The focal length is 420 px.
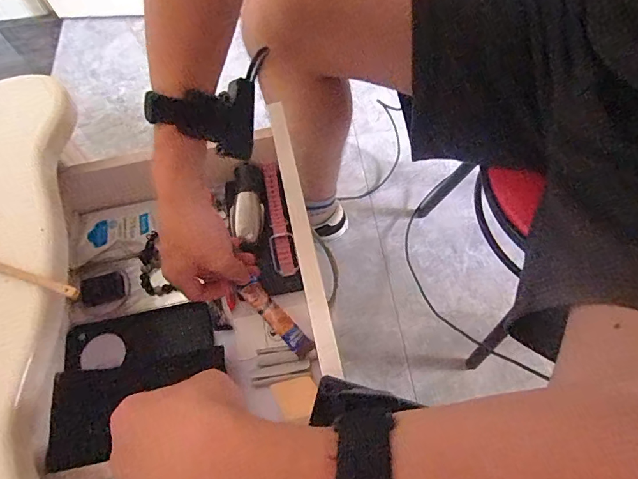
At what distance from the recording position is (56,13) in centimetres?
143.0

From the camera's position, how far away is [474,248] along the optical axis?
2.901ft

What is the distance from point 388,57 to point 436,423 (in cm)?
39.8

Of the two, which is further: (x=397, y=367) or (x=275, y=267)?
(x=397, y=367)

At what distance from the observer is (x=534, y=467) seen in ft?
0.55

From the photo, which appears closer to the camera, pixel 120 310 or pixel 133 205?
pixel 120 310

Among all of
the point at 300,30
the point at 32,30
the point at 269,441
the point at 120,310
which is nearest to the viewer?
the point at 269,441

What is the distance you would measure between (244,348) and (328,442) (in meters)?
0.31

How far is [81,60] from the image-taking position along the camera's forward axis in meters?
1.24

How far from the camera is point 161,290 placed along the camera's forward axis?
20.01 inches

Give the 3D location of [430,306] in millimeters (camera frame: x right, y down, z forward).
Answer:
(219, 132, 827)

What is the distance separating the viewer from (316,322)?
38.4cm

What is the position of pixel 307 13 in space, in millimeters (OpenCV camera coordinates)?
(-12, -235, 440)

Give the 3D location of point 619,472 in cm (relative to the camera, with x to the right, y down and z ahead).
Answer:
(11.5, 8.9, 16.2)

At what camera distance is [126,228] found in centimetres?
53.7

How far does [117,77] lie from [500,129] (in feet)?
3.70

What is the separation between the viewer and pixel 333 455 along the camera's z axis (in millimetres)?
178

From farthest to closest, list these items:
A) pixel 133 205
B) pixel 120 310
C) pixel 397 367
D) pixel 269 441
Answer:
pixel 397 367 → pixel 133 205 → pixel 120 310 → pixel 269 441

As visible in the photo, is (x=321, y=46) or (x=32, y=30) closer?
(x=321, y=46)

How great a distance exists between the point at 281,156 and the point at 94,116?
93.2 centimetres

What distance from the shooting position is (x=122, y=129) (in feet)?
3.63

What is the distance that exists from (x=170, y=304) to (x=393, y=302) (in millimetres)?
471

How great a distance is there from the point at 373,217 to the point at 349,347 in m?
0.29
